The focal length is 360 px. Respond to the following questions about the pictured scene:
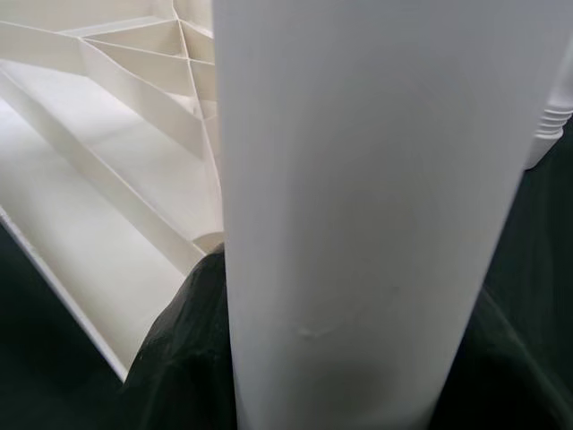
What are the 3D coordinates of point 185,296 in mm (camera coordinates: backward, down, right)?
(-64, 15, -18)

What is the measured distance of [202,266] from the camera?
69mm

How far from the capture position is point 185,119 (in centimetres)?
24.1

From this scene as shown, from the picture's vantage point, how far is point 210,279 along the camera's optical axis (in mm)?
66

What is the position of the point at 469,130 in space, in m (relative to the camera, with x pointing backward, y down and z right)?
(-0.047, -0.010, 0.024)

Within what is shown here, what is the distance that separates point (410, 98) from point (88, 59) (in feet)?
0.983

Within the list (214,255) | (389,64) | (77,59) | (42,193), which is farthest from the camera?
(77,59)

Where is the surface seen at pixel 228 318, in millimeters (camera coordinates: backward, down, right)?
(-61, 18, -10)

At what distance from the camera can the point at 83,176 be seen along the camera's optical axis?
20.6 centimetres

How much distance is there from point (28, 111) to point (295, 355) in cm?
26.0

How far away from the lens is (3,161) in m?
0.201

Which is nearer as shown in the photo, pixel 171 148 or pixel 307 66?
pixel 307 66

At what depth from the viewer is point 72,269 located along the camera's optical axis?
16.1 cm

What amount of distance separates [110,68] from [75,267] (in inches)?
6.58

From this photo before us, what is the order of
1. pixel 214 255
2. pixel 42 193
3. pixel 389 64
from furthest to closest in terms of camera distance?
pixel 42 193 → pixel 214 255 → pixel 389 64

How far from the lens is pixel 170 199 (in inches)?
7.70

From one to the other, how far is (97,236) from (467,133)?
176 mm

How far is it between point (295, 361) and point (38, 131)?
246 millimetres

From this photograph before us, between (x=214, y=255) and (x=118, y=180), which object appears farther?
(x=118, y=180)

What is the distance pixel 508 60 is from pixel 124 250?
17.1cm

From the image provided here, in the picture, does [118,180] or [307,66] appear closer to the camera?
[307,66]

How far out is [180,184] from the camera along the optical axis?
20.7cm

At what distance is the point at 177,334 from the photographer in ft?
0.190
